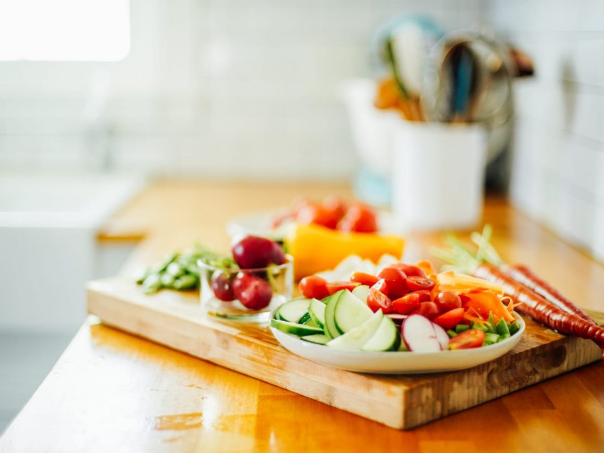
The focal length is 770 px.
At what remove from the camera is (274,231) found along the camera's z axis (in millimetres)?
1444

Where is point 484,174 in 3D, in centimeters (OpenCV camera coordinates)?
(57, -16, 238)

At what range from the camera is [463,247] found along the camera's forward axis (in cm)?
142

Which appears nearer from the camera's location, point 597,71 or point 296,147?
point 597,71

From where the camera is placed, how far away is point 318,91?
8.08 feet

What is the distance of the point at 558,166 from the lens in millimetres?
1760

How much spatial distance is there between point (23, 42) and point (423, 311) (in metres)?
1.97

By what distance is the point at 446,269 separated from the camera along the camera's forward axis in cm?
132

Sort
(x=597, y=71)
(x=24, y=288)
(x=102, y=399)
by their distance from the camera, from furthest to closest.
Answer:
(x=24, y=288) > (x=597, y=71) > (x=102, y=399)

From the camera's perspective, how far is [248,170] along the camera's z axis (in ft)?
8.16

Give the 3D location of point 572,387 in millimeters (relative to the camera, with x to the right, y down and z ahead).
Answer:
(327, 194, 934)

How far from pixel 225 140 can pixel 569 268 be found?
1.30 metres

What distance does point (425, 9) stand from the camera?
241 centimetres

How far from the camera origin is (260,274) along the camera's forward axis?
1.03m

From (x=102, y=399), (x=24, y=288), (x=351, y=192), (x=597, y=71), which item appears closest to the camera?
(x=102, y=399)

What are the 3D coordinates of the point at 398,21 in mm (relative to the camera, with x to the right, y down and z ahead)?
(284, -602, 2261)

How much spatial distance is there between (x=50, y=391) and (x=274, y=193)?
1419 millimetres

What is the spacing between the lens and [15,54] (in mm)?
2410

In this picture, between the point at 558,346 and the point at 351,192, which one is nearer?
the point at 558,346

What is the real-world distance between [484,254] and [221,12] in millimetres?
1352

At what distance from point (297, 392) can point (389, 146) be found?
126cm

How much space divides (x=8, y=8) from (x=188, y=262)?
1.57m

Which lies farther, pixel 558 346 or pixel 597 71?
pixel 597 71
